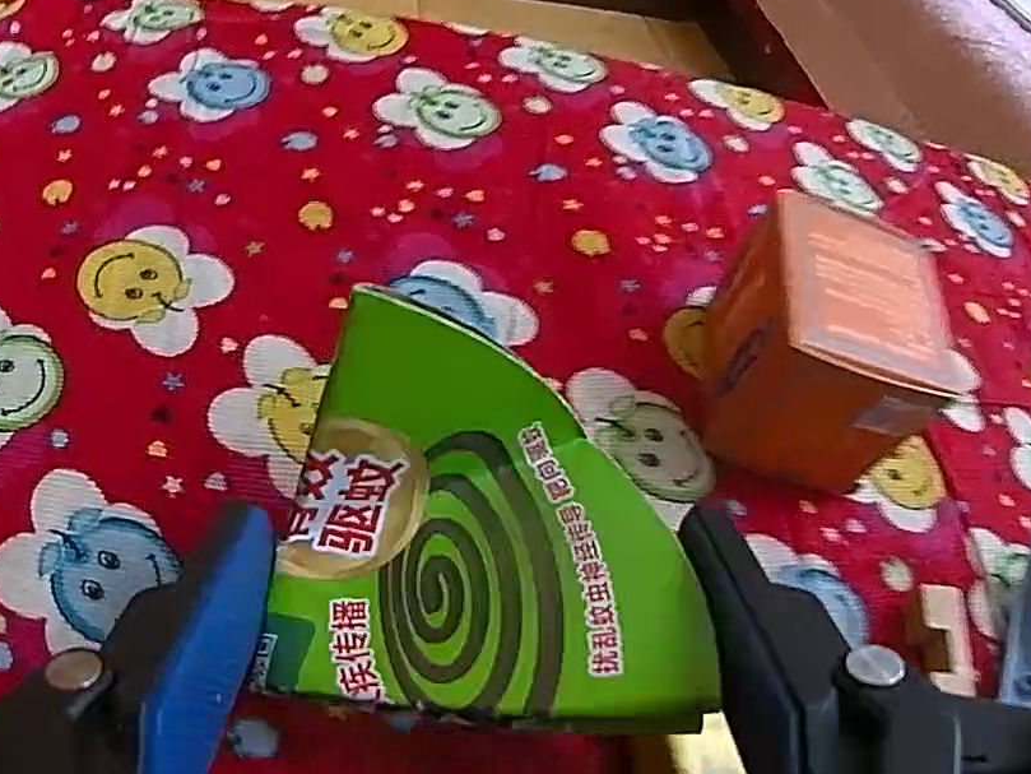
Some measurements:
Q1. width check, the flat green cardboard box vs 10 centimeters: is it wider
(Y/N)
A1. N

